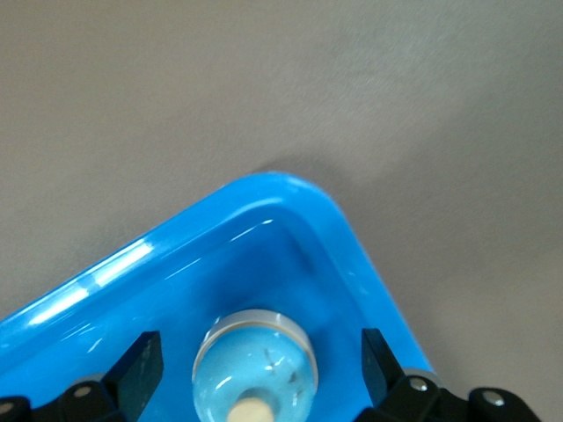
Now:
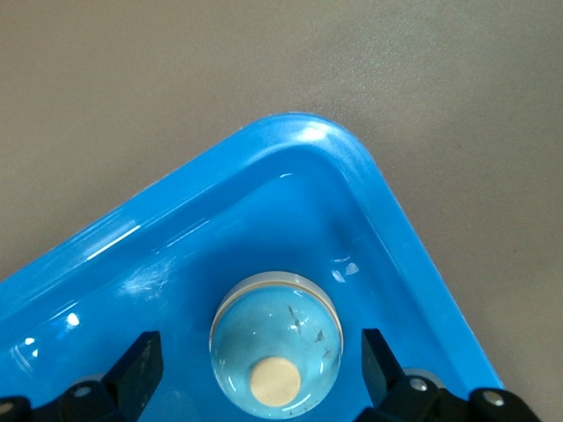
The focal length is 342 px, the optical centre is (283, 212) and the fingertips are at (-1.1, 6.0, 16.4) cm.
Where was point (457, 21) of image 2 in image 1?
[428, 82]
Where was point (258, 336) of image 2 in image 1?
[237, 375]
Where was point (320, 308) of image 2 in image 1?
[294, 347]
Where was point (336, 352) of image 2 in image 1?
[309, 390]
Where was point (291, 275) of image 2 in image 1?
[269, 314]
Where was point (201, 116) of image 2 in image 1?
[187, 165]
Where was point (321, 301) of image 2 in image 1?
[296, 340]
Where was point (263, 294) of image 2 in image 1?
[243, 333]
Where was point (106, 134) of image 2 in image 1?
[99, 178]
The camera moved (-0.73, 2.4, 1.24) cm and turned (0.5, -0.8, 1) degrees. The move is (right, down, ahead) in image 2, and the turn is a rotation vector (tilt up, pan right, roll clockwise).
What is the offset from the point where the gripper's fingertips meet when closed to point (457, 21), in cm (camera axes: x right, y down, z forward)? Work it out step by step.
Match in image 1: (428, 82)
Lens distortion: small
Without the rotation = (428, 82) rotated by (-0.5, 0.8, -1) degrees = (431, 82)
Disparity in y = 82 - 21 = 61 px
Pixels from centre = 82 - 212 = -130 px
Depth = (focal length * move down - pixels from centre * move ahead) / disparity = (342 * 2.4 - (-130) * 1.24) / 61 = (820.8 - (-161.2)) / 61 = 982 / 61 = 16.1 cm
Right of the camera: about 8.3 cm
Down from the camera: about -9.1 cm
Offset = (right, down, depth) - fingertips = (8.3, -9.1, 16.1) - (-1.1, 6.0, 16.4) = (9.4, -15.1, -0.3) cm
Is that point where the fingertips would close? no
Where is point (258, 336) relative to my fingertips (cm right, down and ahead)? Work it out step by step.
Match in image 1: (237, 375)
Lens distortion: small
Without the rotation = (237, 375) rotated by (-0.5, 0.8, -1) degrees = (245, 379)
Disparity in y = 379 - 336 = 43 px
Pixels from centre = 379 - 212 = 167 px
Depth = (focal length * move down - pixels from centre * move ahead) / disparity = (342 * 2.4 - 167 * 1.24) / 43 = (820.8 - 207.08) / 43 = 613.72 / 43 = 14.3 cm
Right of the camera = (x - centre x) * depth / focal length = (258 - 283) * 14.3 / 342 = -1.0 cm
Down from the camera = (y - centre y) * depth / focal length = (336 - 212) * 14.3 / 342 = 5.2 cm
Offset = (right, down, depth) - fingertips = (-1.0, 5.2, 14.3) - (-1.1, 6.0, 16.4) = (0.1, -0.8, -2.1) cm
Is that point where the fingertips would close? yes
